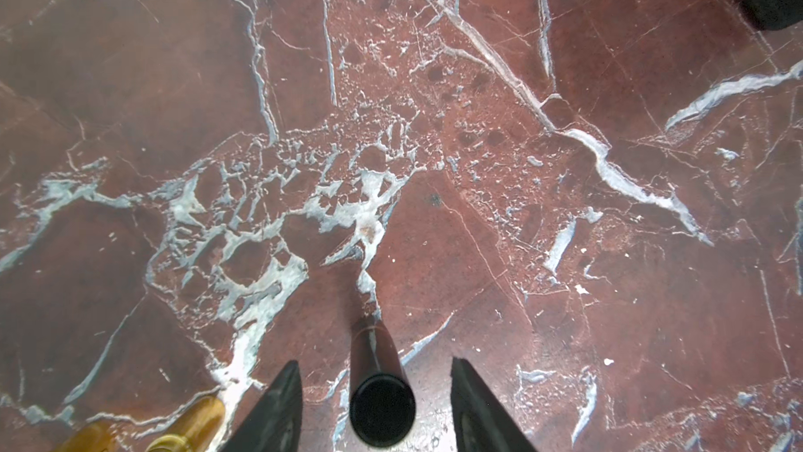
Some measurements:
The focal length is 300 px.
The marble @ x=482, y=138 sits 5.5 inches from the gripper's fingertips.
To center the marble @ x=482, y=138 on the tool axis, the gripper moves 2.6 inches to the right and 1.5 inches up.
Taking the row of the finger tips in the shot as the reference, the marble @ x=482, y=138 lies above it.
